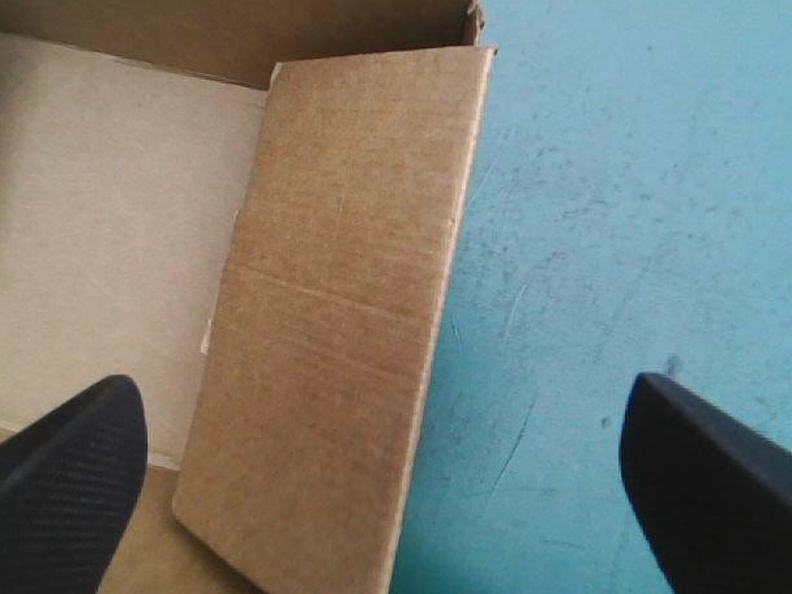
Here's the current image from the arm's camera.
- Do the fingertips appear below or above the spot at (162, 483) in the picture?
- Above.
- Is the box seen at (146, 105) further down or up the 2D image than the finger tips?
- Up.
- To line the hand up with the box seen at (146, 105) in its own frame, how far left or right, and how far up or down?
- Left: 0.108 meters and up: 0.029 meters.
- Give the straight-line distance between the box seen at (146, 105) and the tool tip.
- 0.234 meters.
